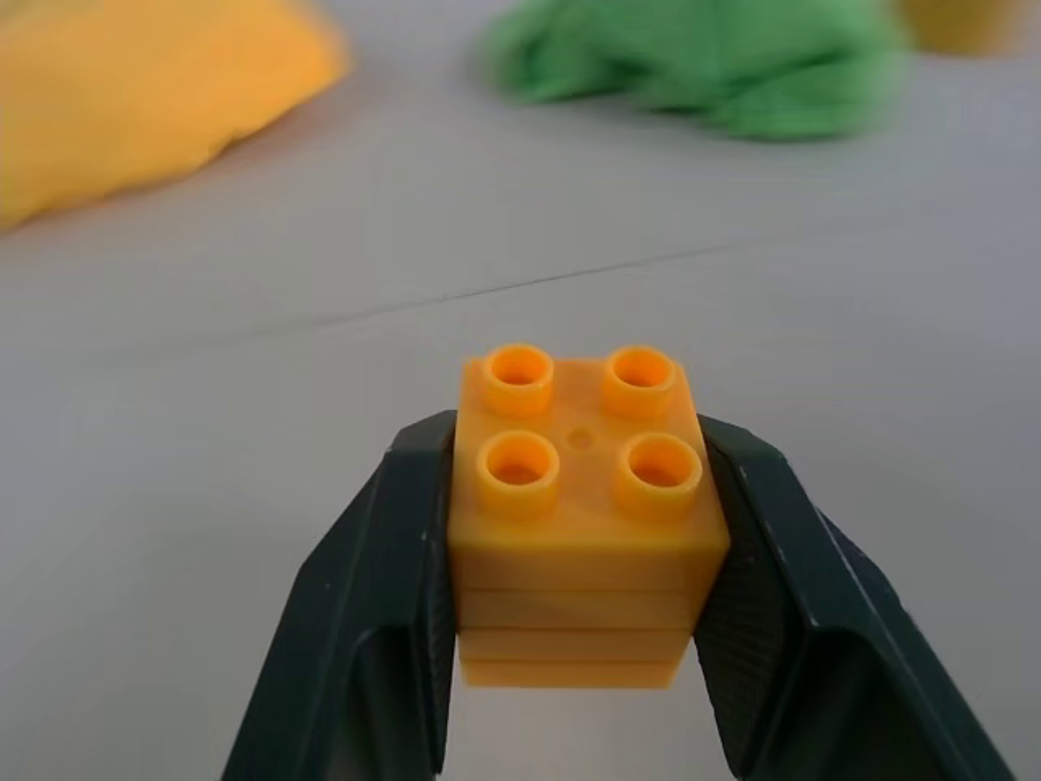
(1) So how long's the orange-yellow cube? No need to be exact. Spell it out.
Solution: four centimetres
(2) What width must the gripper clear to close on the orange-yellow cube? No need to be exact. Spell it out.
Solution: three centimetres
(3) Need depth of the orange-yellow cube from the camera. No need to be exact. Spell it out.
Solution: seven centimetres
